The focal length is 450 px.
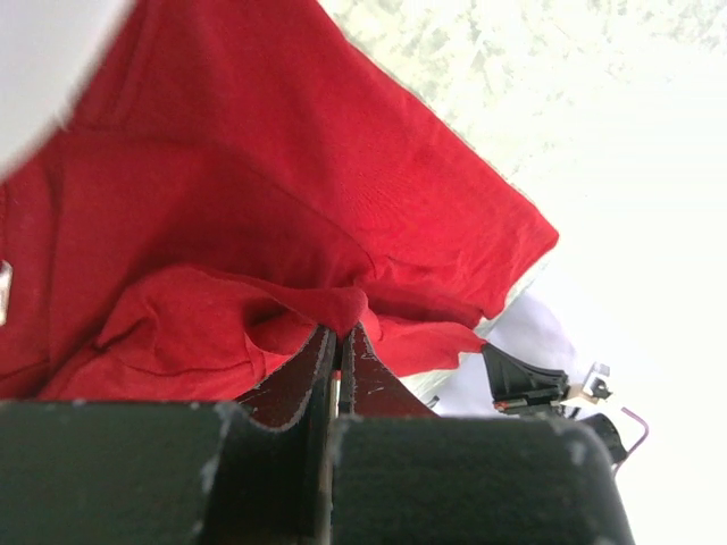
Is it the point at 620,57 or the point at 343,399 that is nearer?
the point at 343,399

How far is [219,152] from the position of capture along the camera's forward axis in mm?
179

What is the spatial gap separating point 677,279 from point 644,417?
0.213 m

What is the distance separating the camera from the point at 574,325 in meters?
0.727

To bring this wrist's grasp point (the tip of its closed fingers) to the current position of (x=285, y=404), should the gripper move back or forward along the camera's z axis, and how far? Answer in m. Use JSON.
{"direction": "back", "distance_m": 0.071}

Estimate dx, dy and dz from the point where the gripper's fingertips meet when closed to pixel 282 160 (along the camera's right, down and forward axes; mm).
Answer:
(-30, -70, 54)

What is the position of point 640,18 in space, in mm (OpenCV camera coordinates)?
(223, -206, 352)

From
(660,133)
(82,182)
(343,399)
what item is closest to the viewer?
(343,399)

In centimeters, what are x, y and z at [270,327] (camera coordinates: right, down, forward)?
(-4.7, 2.7, 22.8)

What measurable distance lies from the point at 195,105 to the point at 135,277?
0.084 metres

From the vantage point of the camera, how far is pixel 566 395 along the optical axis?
618 mm

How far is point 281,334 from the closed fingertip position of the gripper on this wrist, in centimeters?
8.4

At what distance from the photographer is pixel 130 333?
0.684 feet

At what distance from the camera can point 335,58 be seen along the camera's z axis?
0.187 m

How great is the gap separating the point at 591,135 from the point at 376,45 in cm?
34.3

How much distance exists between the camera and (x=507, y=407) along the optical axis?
25.19 inches

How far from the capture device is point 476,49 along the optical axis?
251mm

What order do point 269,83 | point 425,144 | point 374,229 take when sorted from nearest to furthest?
point 269,83, point 425,144, point 374,229

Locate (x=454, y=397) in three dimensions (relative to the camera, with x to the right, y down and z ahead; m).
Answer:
(0.183, 0.241, 0.872)

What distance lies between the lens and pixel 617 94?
0.430m

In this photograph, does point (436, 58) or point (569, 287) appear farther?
point (569, 287)

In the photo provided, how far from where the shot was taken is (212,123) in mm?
169

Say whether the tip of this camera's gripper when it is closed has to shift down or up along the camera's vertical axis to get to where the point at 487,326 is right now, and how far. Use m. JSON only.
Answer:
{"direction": "down", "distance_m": 0.068}

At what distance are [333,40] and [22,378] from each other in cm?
20.0

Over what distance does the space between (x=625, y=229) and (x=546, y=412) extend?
12.18 inches

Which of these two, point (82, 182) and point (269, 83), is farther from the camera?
point (269, 83)

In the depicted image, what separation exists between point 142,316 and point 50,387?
0.051m
